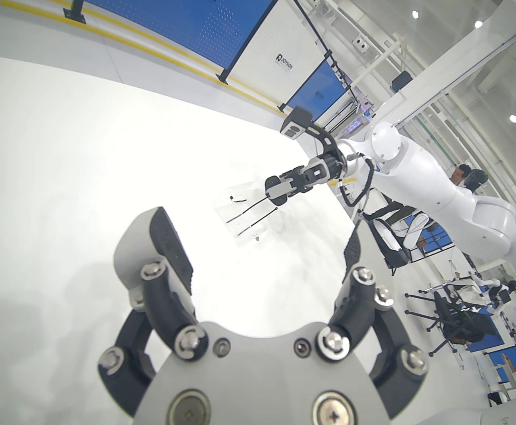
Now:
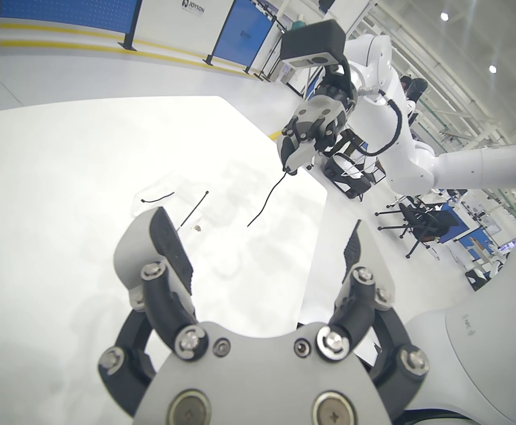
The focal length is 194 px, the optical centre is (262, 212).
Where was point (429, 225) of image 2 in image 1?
[463, 325]
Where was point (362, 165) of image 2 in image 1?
[402, 238]
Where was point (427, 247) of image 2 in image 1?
[454, 351]
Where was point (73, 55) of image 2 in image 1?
[179, 73]
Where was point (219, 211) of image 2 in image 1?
[278, 230]
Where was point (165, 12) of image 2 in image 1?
[260, 61]
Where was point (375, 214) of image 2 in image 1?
[405, 295]
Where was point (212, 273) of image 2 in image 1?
[262, 285]
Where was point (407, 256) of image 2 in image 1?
[430, 354]
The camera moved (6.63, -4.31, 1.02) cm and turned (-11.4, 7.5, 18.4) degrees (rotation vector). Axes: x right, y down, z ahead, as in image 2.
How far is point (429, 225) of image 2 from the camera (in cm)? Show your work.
Match in image 1: (463, 325)
Lens distortion: too large to triangulate
Depth ≈ 219.0 cm
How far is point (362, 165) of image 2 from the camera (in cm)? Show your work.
Match in image 1: (402, 238)
Lens distortion: small
Without the rotation = (402, 238) rotated by (11.4, -7.5, -18.4) degrees = (364, 161)
Shift in y = 161 − 165 = -4 px, too small to triangulate
Depth ≈ 264.5 cm
